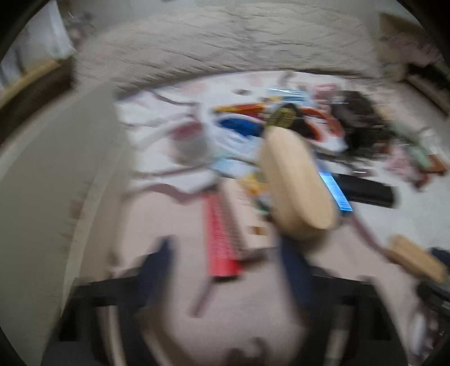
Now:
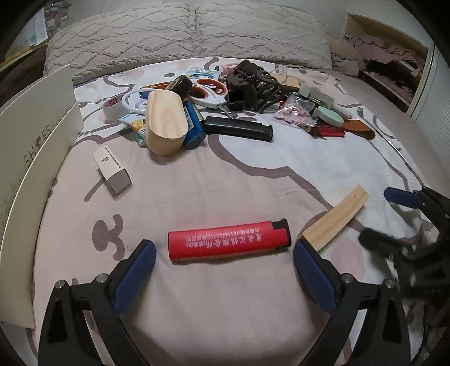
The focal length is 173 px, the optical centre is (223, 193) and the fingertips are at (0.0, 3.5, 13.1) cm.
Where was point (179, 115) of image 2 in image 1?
[319, 182]
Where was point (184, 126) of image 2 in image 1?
[332, 204]
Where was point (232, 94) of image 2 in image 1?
[352, 137]
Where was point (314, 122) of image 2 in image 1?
[420, 173]
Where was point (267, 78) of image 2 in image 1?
[380, 118]
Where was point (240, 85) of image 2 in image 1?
[361, 127]
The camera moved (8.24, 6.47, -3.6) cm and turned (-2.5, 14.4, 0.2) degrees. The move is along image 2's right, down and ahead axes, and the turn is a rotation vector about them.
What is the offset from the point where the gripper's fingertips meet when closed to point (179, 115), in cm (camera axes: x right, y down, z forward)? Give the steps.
Match in image 1: (319, 182)
Lens distortion: too large to triangulate
Depth by eye: about 15.6 cm
Right of the camera: about -4.4 cm
Down from the camera: about -7.8 cm
From the fingertips = (right, down, depth) - fingertips = (-4.4, -7.8, 15.6) - (0.0, 3.5, 13.1) = (-4.4, -11.3, 2.5) cm
Between the fingers? no
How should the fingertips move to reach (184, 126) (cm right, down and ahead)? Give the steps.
Match in image 1: (332, 204)
Lens distortion: too large to triangulate
Depth by eye: about 15.2 cm
Right of the camera: about -3.6 cm
Down from the camera: about -6.3 cm
From the fingertips = (right, down, depth) - fingertips = (-3.6, -6.3, 15.2) - (0.0, 3.5, 13.1) = (-3.6, -9.8, 2.1) cm
Between the fingers? no
